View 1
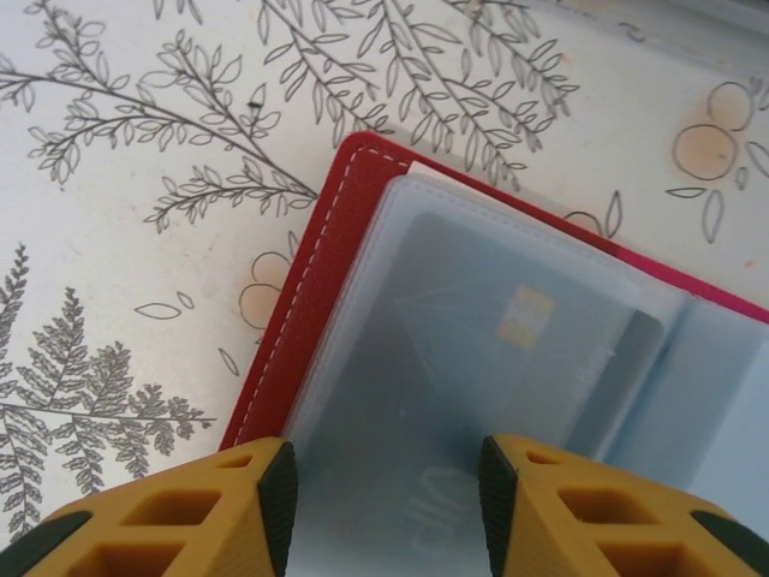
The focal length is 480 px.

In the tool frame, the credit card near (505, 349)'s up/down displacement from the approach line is 21 mm up.
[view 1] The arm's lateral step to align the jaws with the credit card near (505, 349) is 23 mm to the right.
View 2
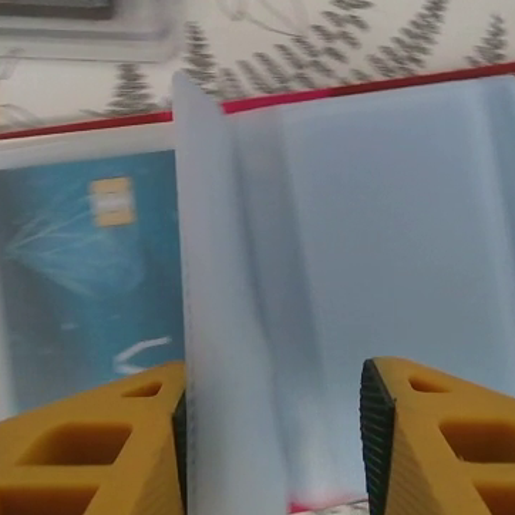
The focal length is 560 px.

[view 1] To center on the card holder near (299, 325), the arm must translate left.
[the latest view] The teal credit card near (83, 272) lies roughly 62 mm from the fingertips.
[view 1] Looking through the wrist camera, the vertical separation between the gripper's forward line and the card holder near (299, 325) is 22 mm up.
